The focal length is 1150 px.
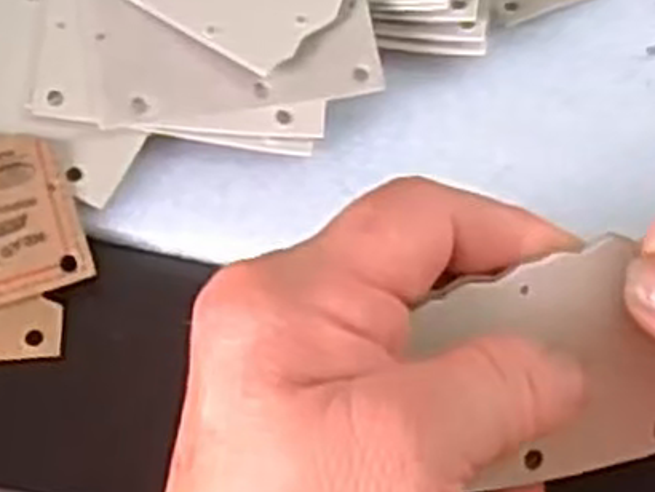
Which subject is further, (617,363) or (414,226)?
(617,363)

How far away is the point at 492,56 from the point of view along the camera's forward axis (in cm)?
37.0

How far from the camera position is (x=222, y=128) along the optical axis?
1.100ft

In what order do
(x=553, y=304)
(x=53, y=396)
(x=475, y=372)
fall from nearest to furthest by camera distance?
(x=475, y=372)
(x=553, y=304)
(x=53, y=396)

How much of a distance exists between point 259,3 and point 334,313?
0.146 metres

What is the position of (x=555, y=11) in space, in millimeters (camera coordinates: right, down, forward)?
(75, -77, 380)

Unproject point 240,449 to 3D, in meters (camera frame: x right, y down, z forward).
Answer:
(-0.016, 0.038, 0.219)

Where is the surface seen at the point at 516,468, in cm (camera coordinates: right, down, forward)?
(4.4, 5.2, 27.5)

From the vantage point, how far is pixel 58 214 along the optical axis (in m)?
0.323

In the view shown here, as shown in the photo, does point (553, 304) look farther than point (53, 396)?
No

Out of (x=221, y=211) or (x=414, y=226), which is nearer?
(x=414, y=226)

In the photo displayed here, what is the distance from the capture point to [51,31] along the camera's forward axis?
0.336 m

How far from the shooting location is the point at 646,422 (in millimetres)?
286

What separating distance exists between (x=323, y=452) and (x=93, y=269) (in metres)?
0.128

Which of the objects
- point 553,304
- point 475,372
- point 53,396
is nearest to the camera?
point 475,372

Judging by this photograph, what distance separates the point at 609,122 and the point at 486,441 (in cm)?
15.9

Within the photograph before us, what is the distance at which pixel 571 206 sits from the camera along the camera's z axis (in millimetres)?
338

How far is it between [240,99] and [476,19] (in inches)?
3.16

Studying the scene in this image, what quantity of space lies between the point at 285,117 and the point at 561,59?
3.78 inches

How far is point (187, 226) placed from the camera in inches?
12.91

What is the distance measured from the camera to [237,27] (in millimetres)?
341

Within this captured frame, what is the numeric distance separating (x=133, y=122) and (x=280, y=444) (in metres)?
0.144

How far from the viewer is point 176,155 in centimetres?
33.6
